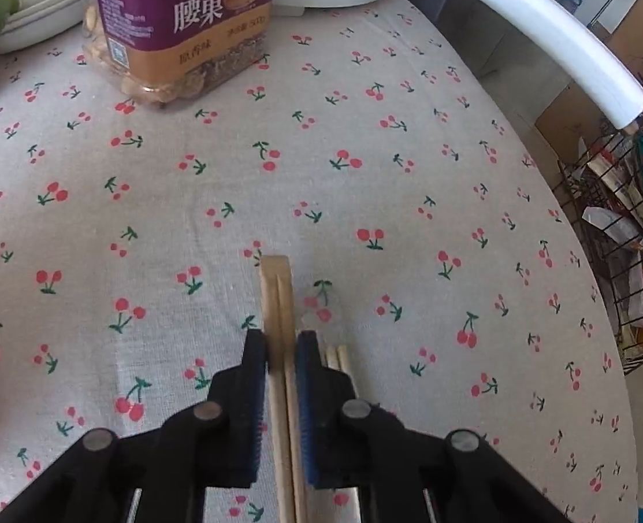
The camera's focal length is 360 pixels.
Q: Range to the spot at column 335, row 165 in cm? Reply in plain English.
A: Looks like 17.8 centimeters.
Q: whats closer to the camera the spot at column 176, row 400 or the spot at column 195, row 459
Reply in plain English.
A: The nearer one is the spot at column 195, row 459.
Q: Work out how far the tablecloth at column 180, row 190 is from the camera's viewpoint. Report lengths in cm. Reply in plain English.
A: 15.2 centimeters or so.
